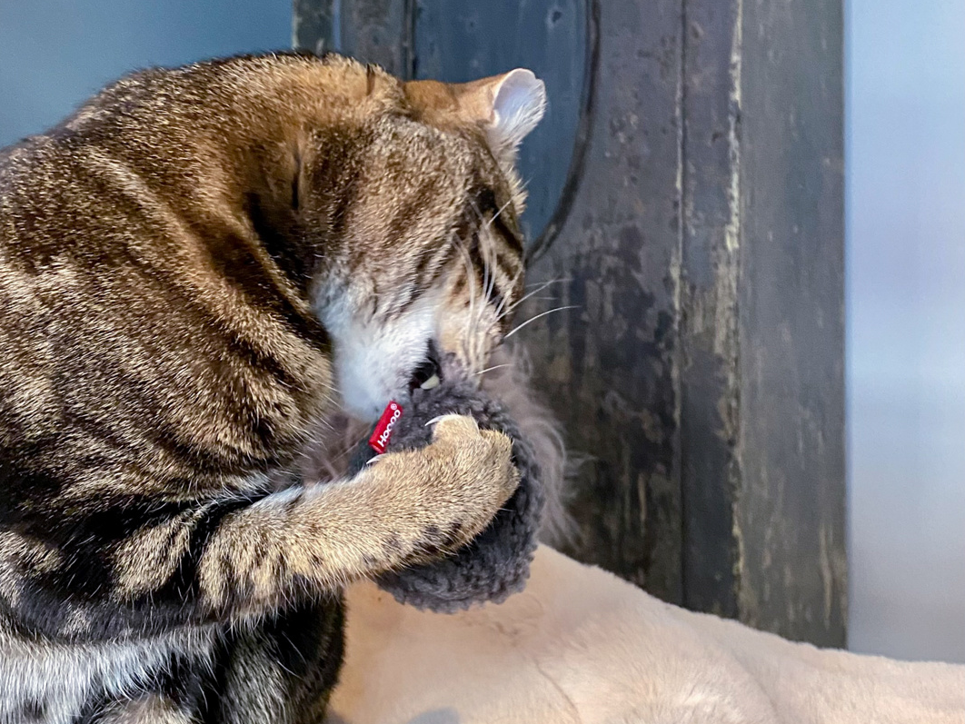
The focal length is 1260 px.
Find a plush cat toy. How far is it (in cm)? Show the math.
Location: (505, 531)
Endpoints: (443, 370), (481, 603)
Apparent size = √((481 − 443)² + (603 − 370)²) = 236 px
Actual size ≈ 7.5 cm
Distance from the camera = focal length × actual size / apparent size = 1260 × 7.5 / 236 = 40.0 cm
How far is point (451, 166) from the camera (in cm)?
44.4
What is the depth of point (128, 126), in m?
0.41
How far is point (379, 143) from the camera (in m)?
0.43
